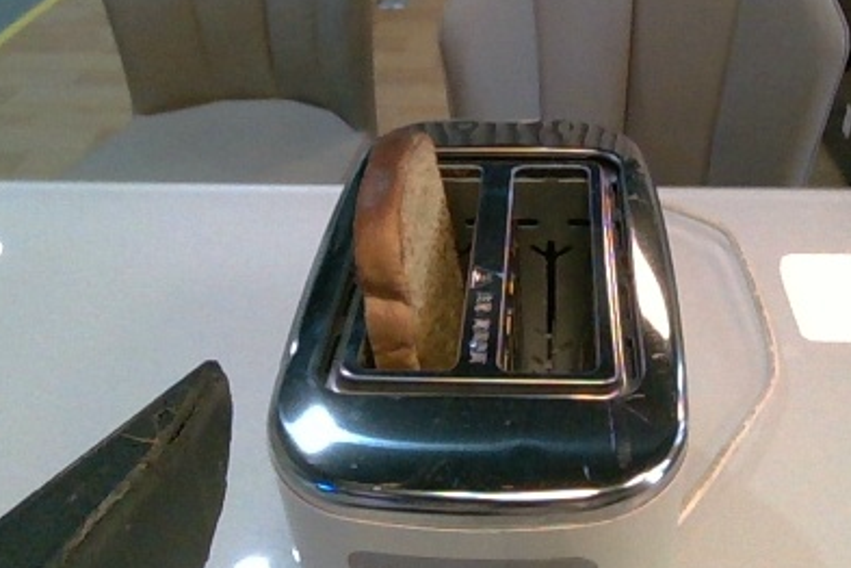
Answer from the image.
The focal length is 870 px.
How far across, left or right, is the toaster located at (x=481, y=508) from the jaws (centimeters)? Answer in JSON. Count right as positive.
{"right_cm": -1.8}
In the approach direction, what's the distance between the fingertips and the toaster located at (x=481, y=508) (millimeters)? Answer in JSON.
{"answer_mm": 111}
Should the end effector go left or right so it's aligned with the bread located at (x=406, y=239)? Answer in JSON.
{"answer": "left"}
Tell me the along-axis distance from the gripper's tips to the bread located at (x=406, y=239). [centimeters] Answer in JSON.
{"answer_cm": 20.8}
